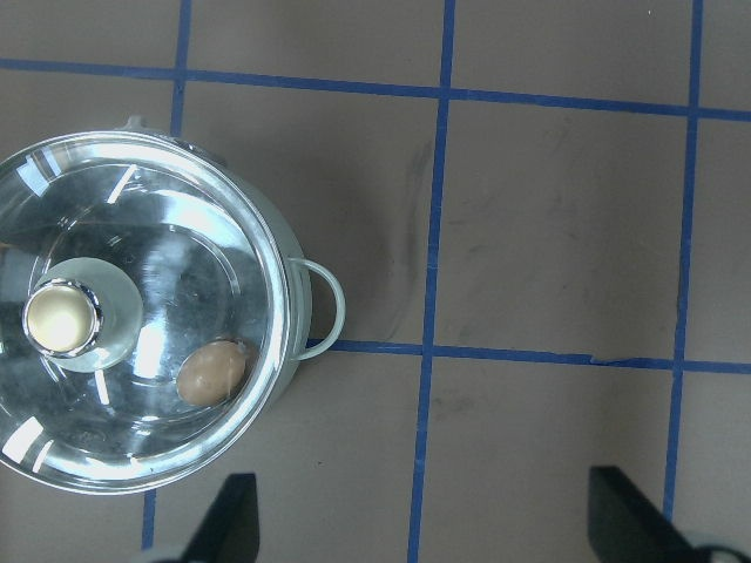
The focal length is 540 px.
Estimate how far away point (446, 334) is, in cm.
50.0
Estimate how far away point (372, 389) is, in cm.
49.8
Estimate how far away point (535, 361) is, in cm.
50.2
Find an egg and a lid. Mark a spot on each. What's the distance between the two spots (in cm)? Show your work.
Egg: at (212, 372), depth ≈ 40.3 cm
Lid: at (89, 345), depth ≈ 30.4 cm
Offset in the image plane ≈ 5.0 cm
Depth offset = 40.3 - 30.4 = 9.9 cm
Total distance = sqrt(offset in the image plane^2 + depth offset^2) = sqrt(5.0^2 + 9.9^2) = 11.1 cm
